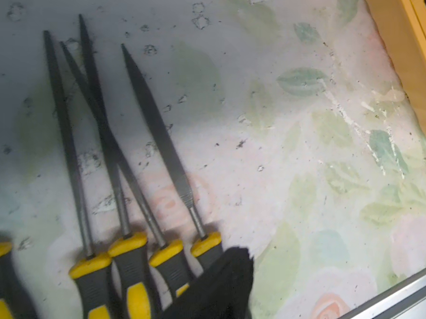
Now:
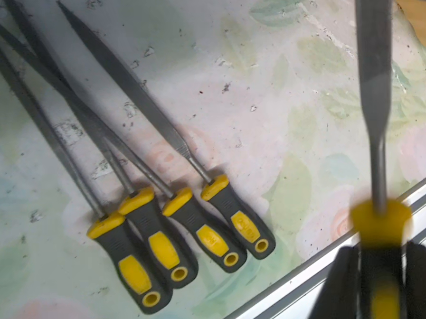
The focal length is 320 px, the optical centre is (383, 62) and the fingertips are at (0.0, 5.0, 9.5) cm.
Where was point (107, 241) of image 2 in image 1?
[85, 284]
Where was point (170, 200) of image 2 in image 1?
[160, 249]
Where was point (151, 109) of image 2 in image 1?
[169, 152]
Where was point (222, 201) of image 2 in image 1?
[210, 261]
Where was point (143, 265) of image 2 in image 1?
out of view
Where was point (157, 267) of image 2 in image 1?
out of view
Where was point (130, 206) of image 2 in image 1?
[121, 248]
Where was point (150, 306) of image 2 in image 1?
out of view
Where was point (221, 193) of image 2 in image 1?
[210, 252]
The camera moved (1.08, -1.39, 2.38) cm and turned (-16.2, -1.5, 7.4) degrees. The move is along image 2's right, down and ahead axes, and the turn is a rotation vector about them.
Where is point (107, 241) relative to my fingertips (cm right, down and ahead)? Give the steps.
Same point in image 1: (85, 284)
Lens distortion: small, but non-square pixels can throw off triangulation
Estimated depth ≈ 17.0 cm
Right of the camera ≈ -14.7 cm
Down from the camera ≈ 8.9 cm
Offset = (right, down, depth) - fingertips = (-14.7, 8.9, 17.0) - (0.0, 5.0, 9.5) = (-14.7, 3.9, 7.5) cm
Is that point where the fingertips would close? no
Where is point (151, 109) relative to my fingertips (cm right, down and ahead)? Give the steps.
Same point in image 1: (169, 152)
Lens distortion: small
Without the rotation = (169, 152) rotated by (16.2, 1.5, -7.4) degrees = (198, 83)
Parallax in x = 198 - 151 = 47 px
Pixels from centre = 198 - 383 = -185 px
Depth = (focal length × move right - pixels from centre × move ahead) / parallax = (320 × 1.08 - (-185) × 2.38) / 47 = (345.6 - (-440.3)) / 47 = 785.9 / 47 = 16.7 cm
Right of the camera ≈ -12.1 cm
Down from the camera ≈ 2.3 cm
Offset = (right, down, depth) - fingertips = (-12.1, 2.3, 16.7) - (0.0, 5.0, 9.5) = (-12.1, -2.7, 7.2) cm
Is that point where the fingertips would close? no
